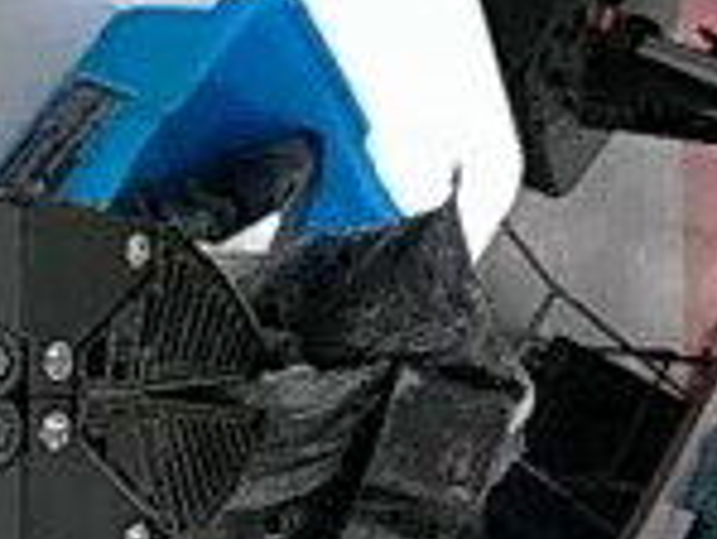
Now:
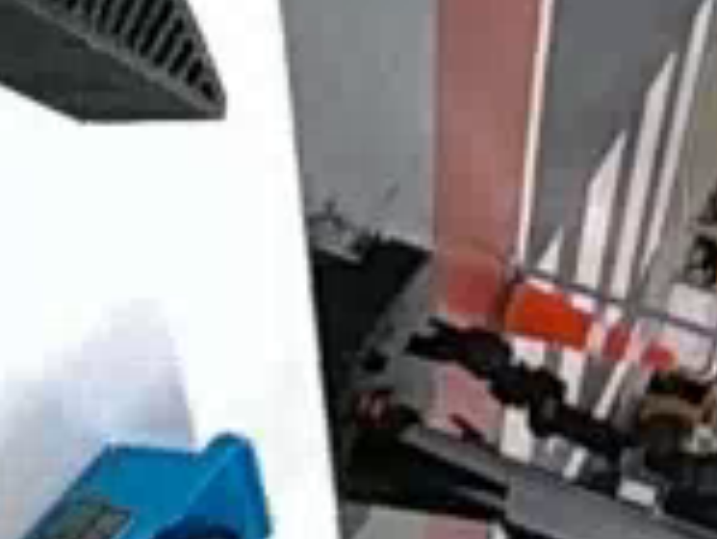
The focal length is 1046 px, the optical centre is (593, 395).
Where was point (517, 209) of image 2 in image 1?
out of view
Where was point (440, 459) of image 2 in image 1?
[681, 75]
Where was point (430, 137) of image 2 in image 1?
out of view
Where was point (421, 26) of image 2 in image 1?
out of view
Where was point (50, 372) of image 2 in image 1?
out of view
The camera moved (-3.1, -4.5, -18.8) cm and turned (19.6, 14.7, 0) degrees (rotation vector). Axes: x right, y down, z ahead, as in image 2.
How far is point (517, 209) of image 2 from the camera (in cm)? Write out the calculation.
In image 1: out of view, so can't triangulate
Depth ~ 414.5 cm
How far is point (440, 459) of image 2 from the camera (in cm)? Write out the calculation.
In image 1: (681, 75)
Lens distortion: small
Corrected for the turn = (681, 75) rotated by (-19.6, -14.7, 0) degrees = (410, 443)
Shift in x = 410 - 440 = -30 px
Pixels from centre = 410 - 593 = -183 px
Depth = (focal length * move right - pixels from centre * move ahead) / shift = (1046 * (-3.1) - (-183) * (-18.8)) / (-30) = (-3242.6 - 3440.4) / (-30) = -6683 / (-30) = 222.8 cm
